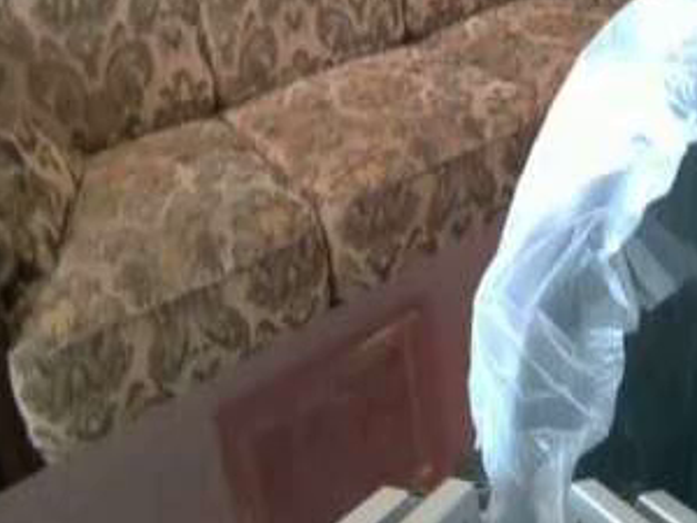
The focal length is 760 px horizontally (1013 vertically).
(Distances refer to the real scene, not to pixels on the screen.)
How far is the spot at pixel (498, 387) located from the spot at pixel (300, 40)?
1.761 m
hey which is further back, the spot at pixel (637, 182) or the spot at pixel (312, 87)
the spot at pixel (312, 87)
What's the distance from my viewpoint to the spot at pixel (498, 387)?
0.207 m
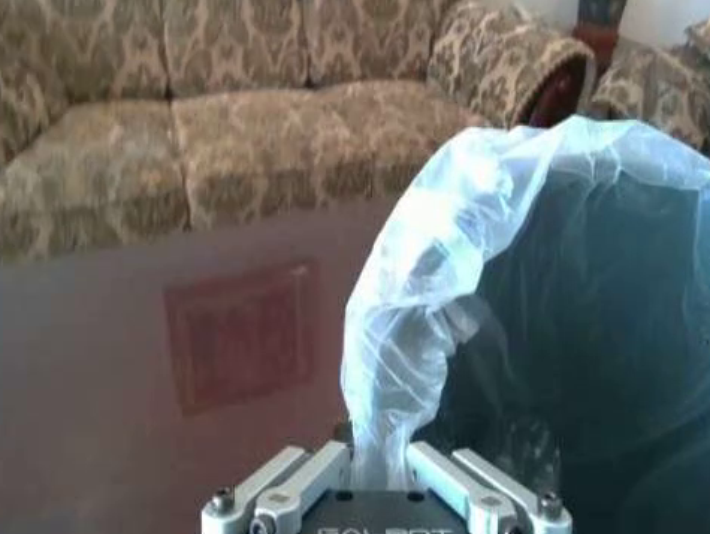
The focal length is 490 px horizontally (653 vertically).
How far is the spot at pixel (274, 290) located from the spot at pixel (459, 162)?
0.650 m
hey which is further back, the spot at pixel (274, 290) or the spot at pixel (707, 12)
the spot at pixel (707, 12)
What's the distance from my viewpoint to the spot at pixel (14, 253)?
1.159 m
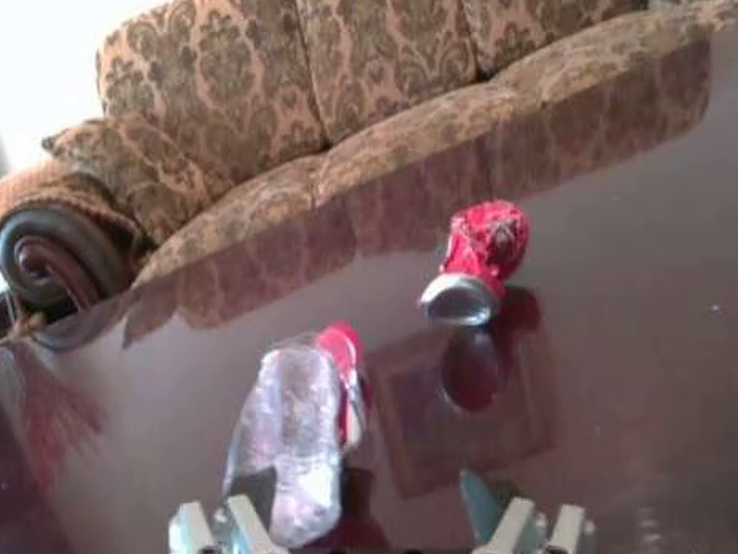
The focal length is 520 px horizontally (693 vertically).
How far is the spot at pixel (586, 282) located from the spot at pixel (547, 300)?
0.029 m
hey which is further back, the spot at pixel (557, 59) or the spot at pixel (549, 282)
the spot at pixel (557, 59)
What's the distance from my viewpoint to the spot at pixel (342, 109)?
1.750 m
